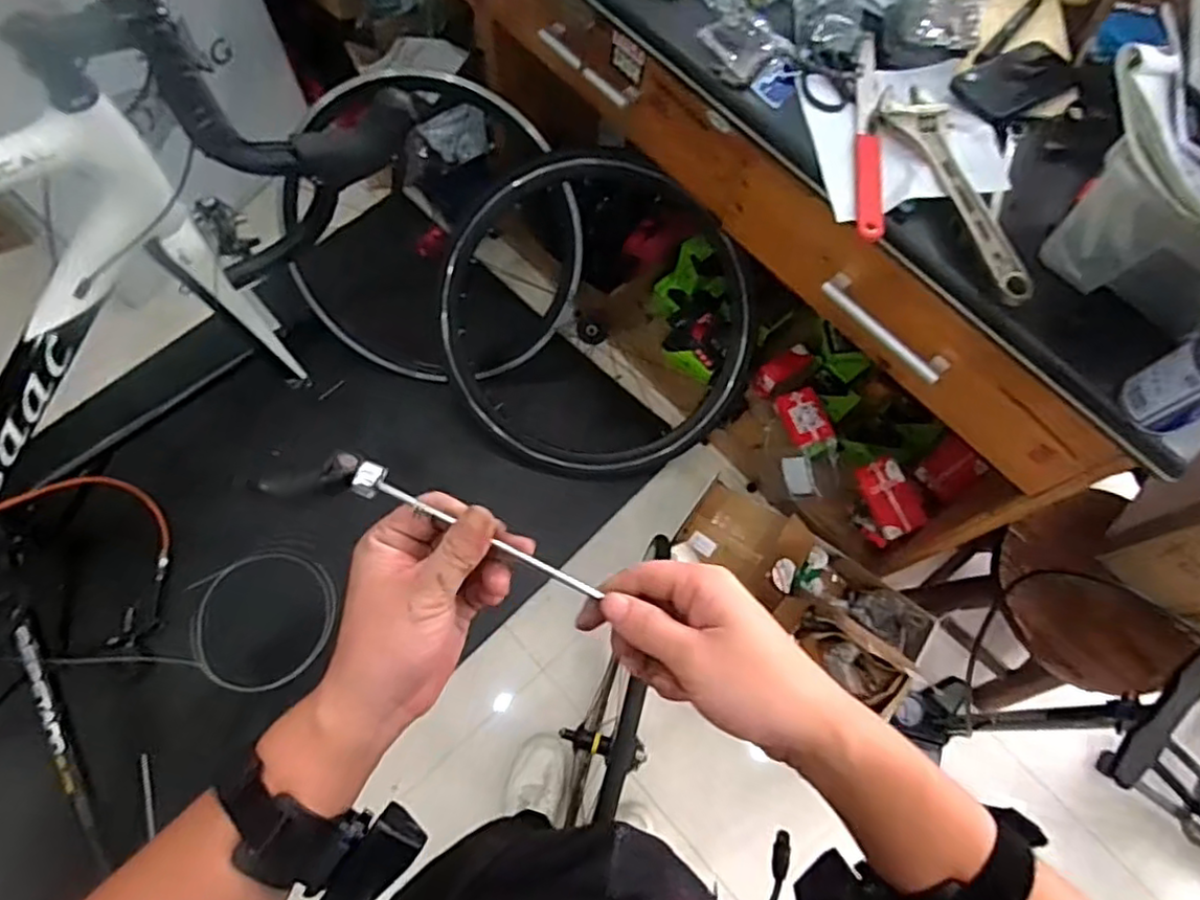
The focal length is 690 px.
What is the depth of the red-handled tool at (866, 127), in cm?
81.2
